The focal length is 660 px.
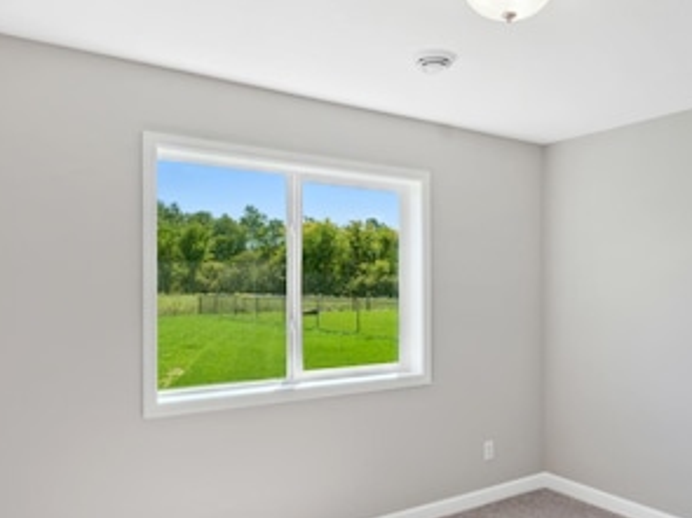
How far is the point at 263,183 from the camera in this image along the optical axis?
139 inches

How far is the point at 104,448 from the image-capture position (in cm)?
296

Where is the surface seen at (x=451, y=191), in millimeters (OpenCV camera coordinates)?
(668, -417, 3973)

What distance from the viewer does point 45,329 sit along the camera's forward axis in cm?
285

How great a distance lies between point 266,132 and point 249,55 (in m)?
0.55

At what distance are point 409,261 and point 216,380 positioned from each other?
133 cm

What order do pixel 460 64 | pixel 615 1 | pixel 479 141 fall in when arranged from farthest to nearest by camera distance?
pixel 479 141, pixel 460 64, pixel 615 1

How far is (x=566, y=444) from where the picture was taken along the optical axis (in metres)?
4.14

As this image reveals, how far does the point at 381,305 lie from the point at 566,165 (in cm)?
157

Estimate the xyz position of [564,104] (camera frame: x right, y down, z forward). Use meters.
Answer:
(1.18, -0.83, 3.40)

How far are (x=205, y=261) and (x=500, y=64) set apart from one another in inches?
66.6

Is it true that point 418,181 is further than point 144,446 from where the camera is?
Yes

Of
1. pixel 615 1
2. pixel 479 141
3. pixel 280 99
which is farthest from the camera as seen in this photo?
pixel 479 141

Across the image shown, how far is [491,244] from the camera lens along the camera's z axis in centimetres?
412

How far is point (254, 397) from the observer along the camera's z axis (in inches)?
130

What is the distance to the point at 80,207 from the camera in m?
2.94

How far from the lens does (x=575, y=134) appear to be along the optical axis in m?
4.07

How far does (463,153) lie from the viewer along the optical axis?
402 centimetres

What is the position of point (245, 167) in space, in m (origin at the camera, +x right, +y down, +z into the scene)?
(-0.48, -0.46, 3.43)

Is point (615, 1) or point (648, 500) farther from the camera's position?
point (648, 500)

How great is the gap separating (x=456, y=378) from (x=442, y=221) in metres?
0.97

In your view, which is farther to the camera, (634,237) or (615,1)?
(634,237)

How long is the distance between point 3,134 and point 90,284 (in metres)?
0.67
